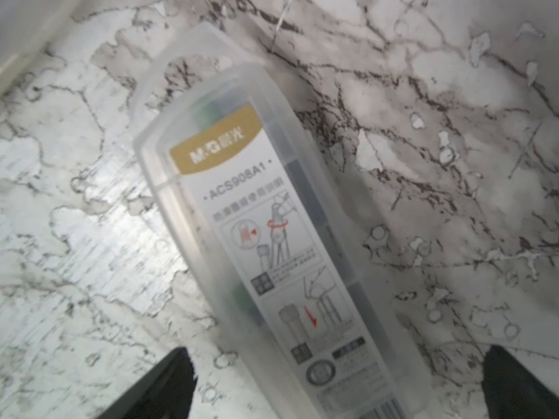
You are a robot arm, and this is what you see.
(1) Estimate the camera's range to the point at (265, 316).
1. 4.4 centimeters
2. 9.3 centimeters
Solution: 2
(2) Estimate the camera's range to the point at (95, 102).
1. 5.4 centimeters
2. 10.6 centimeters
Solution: 2
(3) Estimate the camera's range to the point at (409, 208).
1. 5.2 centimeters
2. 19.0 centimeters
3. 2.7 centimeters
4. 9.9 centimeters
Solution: 4
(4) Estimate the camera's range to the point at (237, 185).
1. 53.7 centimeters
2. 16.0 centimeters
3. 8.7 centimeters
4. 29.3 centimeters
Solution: 3
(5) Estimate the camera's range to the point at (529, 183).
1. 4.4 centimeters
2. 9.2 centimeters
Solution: 2
